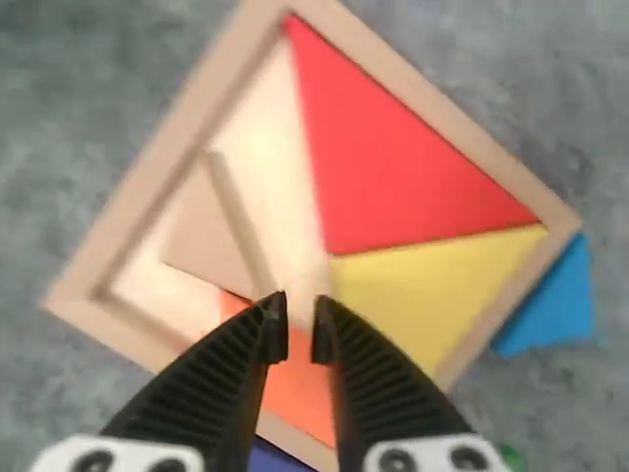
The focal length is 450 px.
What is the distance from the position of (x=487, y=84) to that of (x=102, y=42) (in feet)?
0.39

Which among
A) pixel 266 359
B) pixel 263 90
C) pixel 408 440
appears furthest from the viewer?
pixel 263 90

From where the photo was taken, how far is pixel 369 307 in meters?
0.14

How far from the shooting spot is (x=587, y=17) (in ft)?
0.46

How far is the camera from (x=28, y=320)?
0.467 feet

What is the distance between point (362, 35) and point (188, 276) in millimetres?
89

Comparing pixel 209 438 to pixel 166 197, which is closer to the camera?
pixel 209 438

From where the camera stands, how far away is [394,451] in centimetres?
7.4

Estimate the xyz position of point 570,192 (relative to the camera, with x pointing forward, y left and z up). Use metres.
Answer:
(0.151, -0.088, 0.013)

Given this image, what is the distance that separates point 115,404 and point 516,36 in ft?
0.58

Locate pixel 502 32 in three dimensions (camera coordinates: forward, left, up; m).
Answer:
(0.139, -0.060, 0.061)

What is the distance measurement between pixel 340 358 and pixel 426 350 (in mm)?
57

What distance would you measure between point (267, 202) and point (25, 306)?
0.274 ft

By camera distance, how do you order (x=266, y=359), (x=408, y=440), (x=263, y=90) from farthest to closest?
(x=263, y=90) > (x=266, y=359) > (x=408, y=440)

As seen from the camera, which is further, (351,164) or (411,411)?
(351,164)

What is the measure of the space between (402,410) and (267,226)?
2.90 inches

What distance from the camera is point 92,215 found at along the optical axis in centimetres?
13.8

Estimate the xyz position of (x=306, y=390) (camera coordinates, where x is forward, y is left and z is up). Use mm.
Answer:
(146, 1, -52)

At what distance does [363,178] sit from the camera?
0.14 meters

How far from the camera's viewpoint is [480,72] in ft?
0.46

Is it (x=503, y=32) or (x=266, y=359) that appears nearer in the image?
(x=266, y=359)

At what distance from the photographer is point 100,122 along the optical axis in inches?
5.27

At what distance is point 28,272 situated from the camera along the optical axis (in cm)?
14.0
